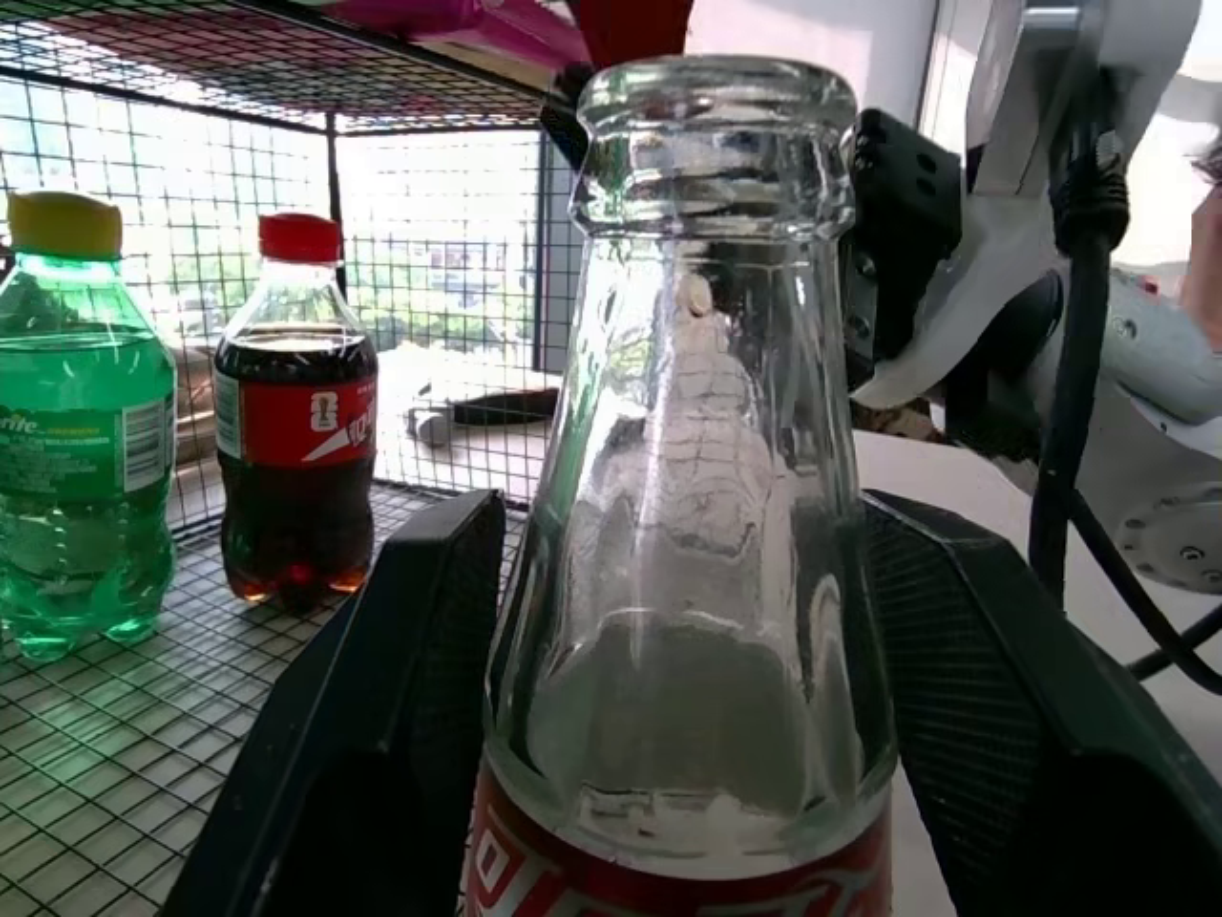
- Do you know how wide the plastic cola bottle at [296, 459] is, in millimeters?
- About 60 millimeters.
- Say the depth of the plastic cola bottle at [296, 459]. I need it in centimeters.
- It's roughly 29.6 centimeters from the lens.
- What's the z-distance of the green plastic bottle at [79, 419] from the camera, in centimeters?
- That's 24.6 centimeters.
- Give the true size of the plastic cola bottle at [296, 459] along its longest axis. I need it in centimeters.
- Around 16.3 centimeters long.
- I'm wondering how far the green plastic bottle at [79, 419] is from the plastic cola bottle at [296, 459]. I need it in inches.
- I get 2.9 inches.
